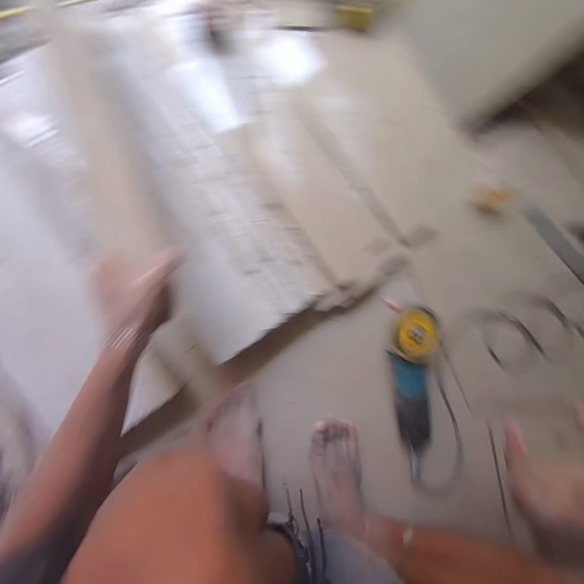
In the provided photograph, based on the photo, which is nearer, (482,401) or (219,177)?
(219,177)

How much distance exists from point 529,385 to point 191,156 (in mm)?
793

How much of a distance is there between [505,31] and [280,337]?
2.370 ft

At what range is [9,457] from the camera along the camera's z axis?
0.51 metres

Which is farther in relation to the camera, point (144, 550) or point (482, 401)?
point (482, 401)

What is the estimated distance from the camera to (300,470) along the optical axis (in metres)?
0.55

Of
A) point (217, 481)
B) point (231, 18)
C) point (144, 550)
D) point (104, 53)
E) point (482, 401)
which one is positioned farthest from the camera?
point (482, 401)

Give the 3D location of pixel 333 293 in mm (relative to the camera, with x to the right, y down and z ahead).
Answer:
(77, 3, 550)

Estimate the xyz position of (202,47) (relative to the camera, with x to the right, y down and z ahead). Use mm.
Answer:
(-160, -439, 529)

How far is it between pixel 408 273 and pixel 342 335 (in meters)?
0.18

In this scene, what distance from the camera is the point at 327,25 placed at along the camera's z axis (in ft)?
1.99

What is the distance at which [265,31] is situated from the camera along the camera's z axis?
568 mm

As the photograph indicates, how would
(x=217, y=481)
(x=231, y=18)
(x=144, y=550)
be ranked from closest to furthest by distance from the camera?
(x=144, y=550) < (x=217, y=481) < (x=231, y=18)

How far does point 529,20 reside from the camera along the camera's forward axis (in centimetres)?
52.5

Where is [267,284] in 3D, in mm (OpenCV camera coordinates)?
(-41, -12, 507)

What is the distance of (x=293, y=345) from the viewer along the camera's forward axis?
591mm

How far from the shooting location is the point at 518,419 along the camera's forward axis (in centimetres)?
31.5

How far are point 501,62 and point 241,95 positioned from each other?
51.1cm

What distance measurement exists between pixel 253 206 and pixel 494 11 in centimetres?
60.3

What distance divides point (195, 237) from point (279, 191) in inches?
6.58

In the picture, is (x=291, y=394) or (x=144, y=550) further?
(x=291, y=394)

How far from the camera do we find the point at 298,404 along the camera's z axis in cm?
58.7

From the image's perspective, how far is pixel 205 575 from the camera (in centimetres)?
16.0
